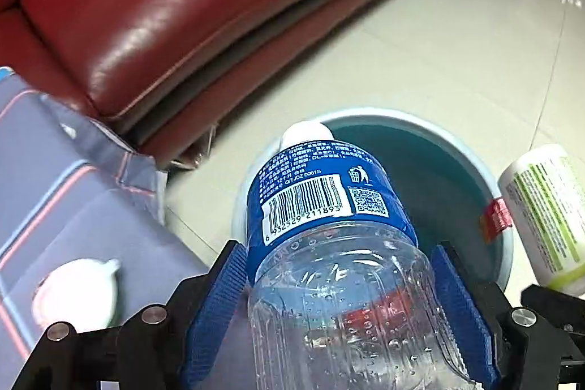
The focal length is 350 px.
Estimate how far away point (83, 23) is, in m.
0.409
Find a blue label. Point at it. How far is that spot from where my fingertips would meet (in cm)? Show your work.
Where the fingertips would meet: pixel (336, 253), depth: about 13.1 cm
Blue label: pixel (317, 183), depth: about 11.8 cm
Ahead = object depth - fingertip depth = 11.8 - 13.1 = -1.3 cm
Right of the fingertips: about -0.6 cm
Down from the fingertips: about -2.8 cm
Total distance = sqrt(ahead^2 + right^2 + down^2) = sqrt((-1.3)^2 + (-0.6)^2 + (-2.8)^2) = 3.1 cm
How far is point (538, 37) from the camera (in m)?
1.191
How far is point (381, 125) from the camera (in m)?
0.333
